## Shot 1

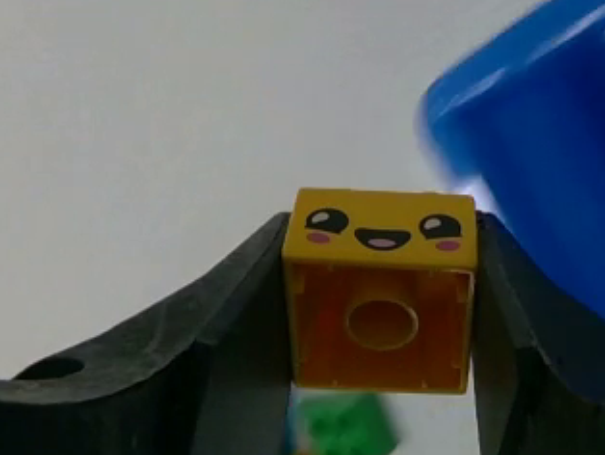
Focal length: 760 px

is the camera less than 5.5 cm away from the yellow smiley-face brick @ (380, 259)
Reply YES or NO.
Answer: NO
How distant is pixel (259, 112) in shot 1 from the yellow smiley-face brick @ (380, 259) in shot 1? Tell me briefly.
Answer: Best guess: 25.8 cm.
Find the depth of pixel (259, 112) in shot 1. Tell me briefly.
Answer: About 37.2 cm.
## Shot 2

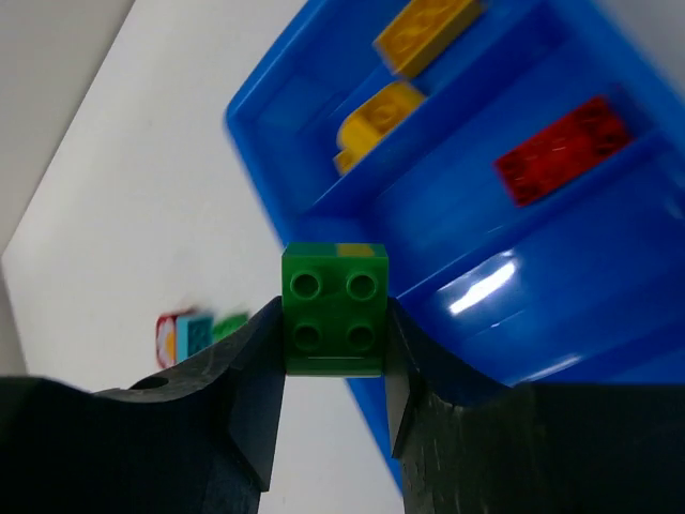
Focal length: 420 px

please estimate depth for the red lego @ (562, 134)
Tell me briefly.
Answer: Its depth is about 22.1 cm.
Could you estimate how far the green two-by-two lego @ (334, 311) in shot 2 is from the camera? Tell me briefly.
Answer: The depth is 12.8 cm.
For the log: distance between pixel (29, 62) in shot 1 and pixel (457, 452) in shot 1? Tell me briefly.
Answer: Somewhere around 34.6 cm.
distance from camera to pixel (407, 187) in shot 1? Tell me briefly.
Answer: 32.6 cm or so.
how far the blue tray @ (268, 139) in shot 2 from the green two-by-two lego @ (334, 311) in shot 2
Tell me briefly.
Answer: They're about 20.7 cm apart.
